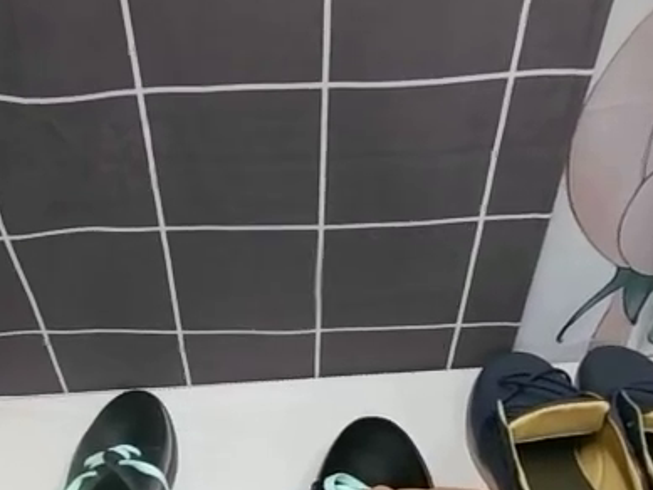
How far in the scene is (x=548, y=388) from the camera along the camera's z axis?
66.3cm

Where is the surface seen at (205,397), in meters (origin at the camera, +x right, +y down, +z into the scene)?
(-0.112, 0.158, 0.715)

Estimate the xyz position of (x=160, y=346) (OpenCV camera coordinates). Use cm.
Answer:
(-15.6, 10.5, 72.6)

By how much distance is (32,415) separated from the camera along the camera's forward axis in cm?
71.0

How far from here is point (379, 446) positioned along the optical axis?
24.96 inches

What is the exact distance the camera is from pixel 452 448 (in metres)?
0.652

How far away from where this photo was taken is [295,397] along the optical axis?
0.709m

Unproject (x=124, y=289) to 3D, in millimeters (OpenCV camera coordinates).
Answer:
(-176, 42, 674)

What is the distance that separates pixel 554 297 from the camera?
710mm

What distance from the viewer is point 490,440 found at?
61.5cm

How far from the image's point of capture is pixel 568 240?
676 mm

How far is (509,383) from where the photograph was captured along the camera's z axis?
2.190 feet

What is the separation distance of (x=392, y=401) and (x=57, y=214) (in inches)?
13.23
